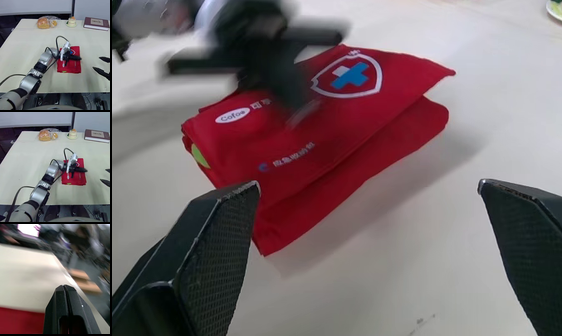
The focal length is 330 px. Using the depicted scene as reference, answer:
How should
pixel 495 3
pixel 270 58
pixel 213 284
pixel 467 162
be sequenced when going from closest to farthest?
pixel 213 284
pixel 270 58
pixel 467 162
pixel 495 3

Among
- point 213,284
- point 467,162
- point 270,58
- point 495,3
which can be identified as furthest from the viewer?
point 495,3

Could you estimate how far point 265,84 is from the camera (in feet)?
0.680

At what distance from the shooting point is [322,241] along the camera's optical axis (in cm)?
22.8

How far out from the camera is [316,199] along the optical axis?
23.0 centimetres

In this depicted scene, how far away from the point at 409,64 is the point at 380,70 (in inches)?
0.94

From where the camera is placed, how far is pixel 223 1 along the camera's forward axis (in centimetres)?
20.4

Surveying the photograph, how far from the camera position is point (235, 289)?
3.08 inches

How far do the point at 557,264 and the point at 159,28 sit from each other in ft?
1.008

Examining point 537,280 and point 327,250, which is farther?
point 327,250

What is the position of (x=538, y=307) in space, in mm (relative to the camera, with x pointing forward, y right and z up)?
(73, 46, -32)

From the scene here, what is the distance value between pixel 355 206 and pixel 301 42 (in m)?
0.126

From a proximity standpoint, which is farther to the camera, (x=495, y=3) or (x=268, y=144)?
(x=495, y=3)

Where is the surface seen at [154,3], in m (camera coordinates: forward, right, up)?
(0.246, -0.139, 0.126)

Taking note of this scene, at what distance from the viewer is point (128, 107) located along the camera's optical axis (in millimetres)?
355

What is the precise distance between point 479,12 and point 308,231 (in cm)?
45.7

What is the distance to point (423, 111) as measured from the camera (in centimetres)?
27.7

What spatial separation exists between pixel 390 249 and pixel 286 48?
0.503 feet

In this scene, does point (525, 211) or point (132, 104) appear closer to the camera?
point (525, 211)

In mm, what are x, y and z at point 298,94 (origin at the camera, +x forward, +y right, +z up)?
(187, -22, 42)

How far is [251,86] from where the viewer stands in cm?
22.6

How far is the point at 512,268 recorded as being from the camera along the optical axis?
0.085 metres

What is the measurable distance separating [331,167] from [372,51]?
0.414 feet
